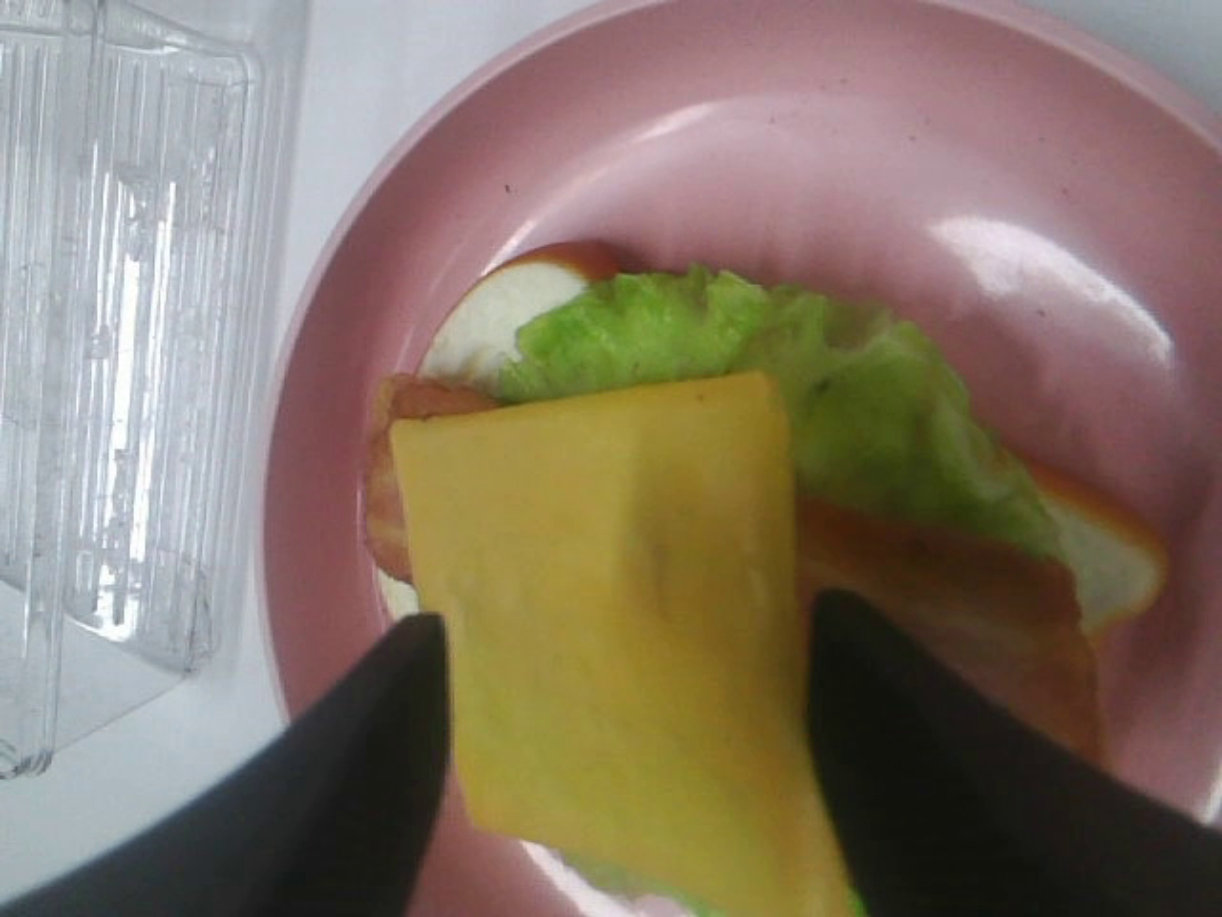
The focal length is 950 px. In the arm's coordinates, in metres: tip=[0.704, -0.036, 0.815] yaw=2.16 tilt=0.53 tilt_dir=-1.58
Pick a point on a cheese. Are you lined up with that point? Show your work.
Cheese: pixel (600, 539)
Spot straight below the gripper: (664, 635)
Error right in the image ≈ -0.010 m
Error up in the image ≈ 0.012 m
Image right, in the arm's axes = (cos(yaw), sin(yaw)) = (cos(2.16), sin(2.16)) = (-0.556, 0.831)
Image up, in the arm's axes = (-sin(yaw), cos(yaw)) = (-0.831, -0.556)
Move = error right × image right + error up × image up = -0.010 × (-0.556, 0.831) + 0.012 × (-0.831, -0.556) = (-0.004, -0.015) m
Goal = tip + move = (0.704, -0.036) + (-0.004, -0.015) = (0.700, -0.051) m
Length of the move = √((-0.004)² + (-0.015)²) = 0.016 m
Lined up (within 0.02 m)? 0.016 < 0.02, so yes
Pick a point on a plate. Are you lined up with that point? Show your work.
Plate: pixel (969, 167)
Spot straight below the gripper: (664, 635)
Error right in the image ≈ 0.035 m
Error up in the image ≈ 0.069 m
Image right, in the arm's axes = (cos(yaw), sin(yaw)) = (cos(2.16), sin(2.16)) = (-0.556, 0.831)
Image up, in the arm's axes = (-sin(yaw), cos(yaw)) = (-0.831, -0.556)
Move = error right × image right + error up × image up = 0.035 × (-0.556, 0.831) + 0.069 × (-0.831, -0.556) = (-0.077, -0.009) m
Goal = tip + move = (0.704, -0.036) + (-0.077, -0.009) = (0.627, -0.045) m
Length of the move = √((-0.077)² + (-0.009)²) = 0.078 m
Lined up (within 0.02 m)? 0.078 ≥ 0.02, so no
